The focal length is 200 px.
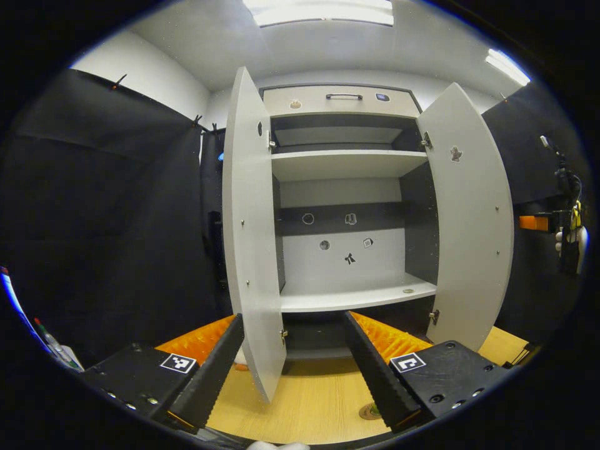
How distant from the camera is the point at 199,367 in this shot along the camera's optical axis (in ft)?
0.213

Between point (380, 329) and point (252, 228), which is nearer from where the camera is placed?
point (380, 329)

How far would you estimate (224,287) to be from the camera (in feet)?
3.584

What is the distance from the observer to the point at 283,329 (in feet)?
1.532

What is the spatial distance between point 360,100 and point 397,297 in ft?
2.130

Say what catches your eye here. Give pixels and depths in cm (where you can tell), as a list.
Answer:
- bottle (369, 410)
- cabinet (345, 165): 56.9 cm

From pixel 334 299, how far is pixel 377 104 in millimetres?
662

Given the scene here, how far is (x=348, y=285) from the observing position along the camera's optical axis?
0.655 metres

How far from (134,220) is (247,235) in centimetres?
67.7

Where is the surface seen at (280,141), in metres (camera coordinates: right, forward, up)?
(-0.070, 0.669, 0.340)

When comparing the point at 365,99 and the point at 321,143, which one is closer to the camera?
the point at 365,99

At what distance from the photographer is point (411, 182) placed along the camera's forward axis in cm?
62.5

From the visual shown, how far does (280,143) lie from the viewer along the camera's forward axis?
0.687 meters

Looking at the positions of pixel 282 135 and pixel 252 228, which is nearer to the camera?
pixel 252 228

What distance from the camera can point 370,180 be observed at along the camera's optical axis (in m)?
0.729

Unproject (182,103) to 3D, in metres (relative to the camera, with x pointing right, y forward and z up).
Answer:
(-0.864, 1.031, 1.025)

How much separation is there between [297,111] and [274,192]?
28.8 centimetres

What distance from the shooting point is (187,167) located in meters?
0.931
